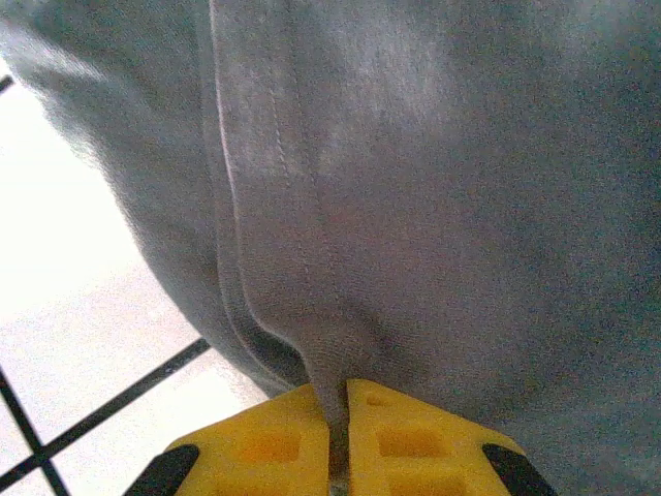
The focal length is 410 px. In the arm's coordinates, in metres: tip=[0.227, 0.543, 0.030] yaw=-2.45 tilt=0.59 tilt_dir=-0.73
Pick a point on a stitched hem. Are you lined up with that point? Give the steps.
Stitched hem: at (244, 207)
Spot straight below the gripper: (342, 395)
Gap right in the image ≈ -0.024 m
Gap up in the image ≈ 0.047 m
Image right, in the arm's axes = (cos(yaw), sin(yaw)) = (cos(-2.45), sin(-2.45)) = (-0.770, -0.638)
Image up, in the arm's axes = (-sin(yaw), cos(yaw)) = (0.638, -0.770)
Move = gap right * image right + gap up * image up = -0.024 * (-0.770, -0.638) + 0.047 * (0.638, -0.770) = (0.048, -0.021) m
New position = tip + move = (0.227, 0.543) + (0.048, -0.021) = (0.275, 0.522) m
Distance to move = sqrt(0.048^2 + (-0.021)^2) = 0.052 m
Lined up (within 0.02 m)? 0.052 >= 0.02, so no
